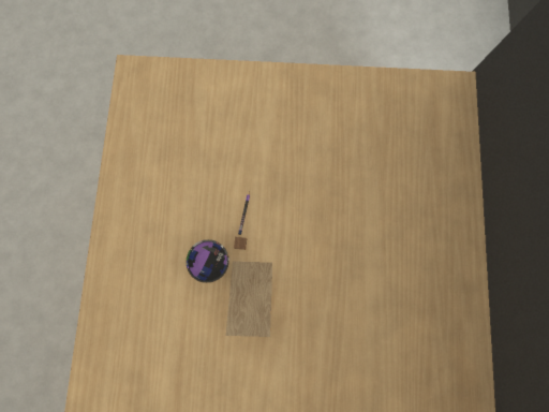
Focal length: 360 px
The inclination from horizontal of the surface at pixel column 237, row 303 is 20°.
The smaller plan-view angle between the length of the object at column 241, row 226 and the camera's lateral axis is 78°.
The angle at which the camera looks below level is 79°.
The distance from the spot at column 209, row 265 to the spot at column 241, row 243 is 3.9 inches.
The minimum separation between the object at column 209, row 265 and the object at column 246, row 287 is 0.6 inches.
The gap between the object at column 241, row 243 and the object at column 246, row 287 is 1.1 inches.
